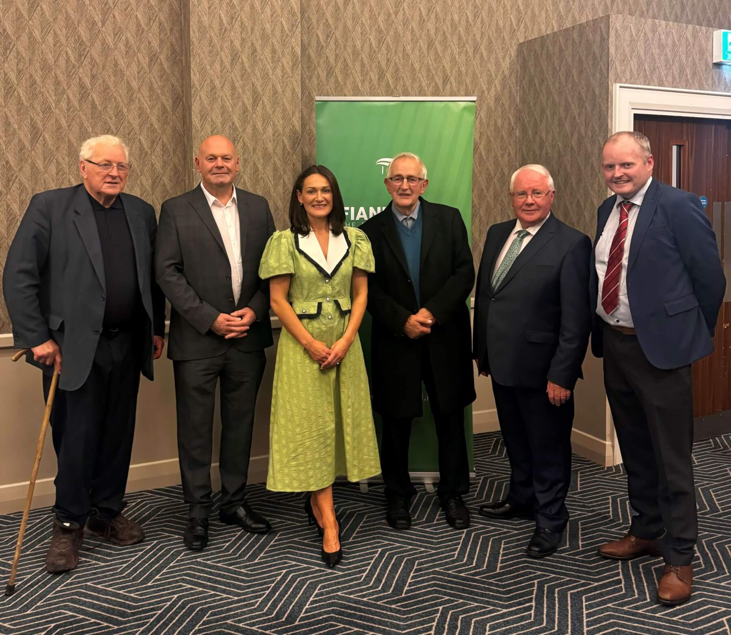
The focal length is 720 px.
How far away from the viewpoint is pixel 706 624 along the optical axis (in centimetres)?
259

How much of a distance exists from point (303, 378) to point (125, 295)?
860mm

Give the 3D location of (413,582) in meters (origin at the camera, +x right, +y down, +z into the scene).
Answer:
(0.20, 1.08, 2.94)

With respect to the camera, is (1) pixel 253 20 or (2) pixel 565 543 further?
(1) pixel 253 20

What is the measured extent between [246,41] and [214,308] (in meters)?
1.64

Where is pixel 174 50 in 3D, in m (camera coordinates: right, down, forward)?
(-1.07, -1.49, 4.03)

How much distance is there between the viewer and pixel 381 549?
3.25 metres

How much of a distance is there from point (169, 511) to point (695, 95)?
4028 mm

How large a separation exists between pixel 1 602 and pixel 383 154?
274cm

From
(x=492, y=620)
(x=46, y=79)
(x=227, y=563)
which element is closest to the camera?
(x=492, y=620)

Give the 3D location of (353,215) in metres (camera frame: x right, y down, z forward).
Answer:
(-0.07, -0.56, 3.94)

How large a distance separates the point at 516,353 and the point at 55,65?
280cm

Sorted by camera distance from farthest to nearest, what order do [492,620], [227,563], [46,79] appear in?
[46,79] > [227,563] > [492,620]

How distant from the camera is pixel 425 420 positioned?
412 cm

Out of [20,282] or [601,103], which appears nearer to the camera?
[20,282]

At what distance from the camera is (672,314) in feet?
8.87

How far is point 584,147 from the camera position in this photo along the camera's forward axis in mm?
4473

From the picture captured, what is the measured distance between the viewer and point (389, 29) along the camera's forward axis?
4645 mm

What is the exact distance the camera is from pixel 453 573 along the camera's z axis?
3.01m

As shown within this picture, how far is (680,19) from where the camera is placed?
5.34 meters

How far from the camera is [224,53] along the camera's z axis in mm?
3934

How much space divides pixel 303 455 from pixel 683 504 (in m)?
1.54
